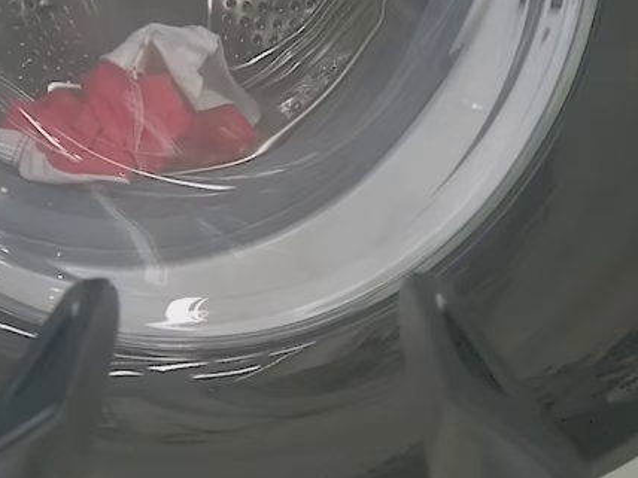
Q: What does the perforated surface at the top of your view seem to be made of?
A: Shiny metal, likely steel
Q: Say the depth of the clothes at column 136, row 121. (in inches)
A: 15.9 in
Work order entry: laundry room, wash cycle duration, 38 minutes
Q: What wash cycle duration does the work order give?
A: The work order gives a wash cycle duration of 38 minutes.
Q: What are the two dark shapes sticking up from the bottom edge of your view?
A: They look like the two fingers of my gripper.
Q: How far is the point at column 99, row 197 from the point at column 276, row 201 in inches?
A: 3.8 in
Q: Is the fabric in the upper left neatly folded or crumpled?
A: It is crumpled in a loose heap.
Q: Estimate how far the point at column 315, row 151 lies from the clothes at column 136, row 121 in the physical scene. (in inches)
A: 4.1 in
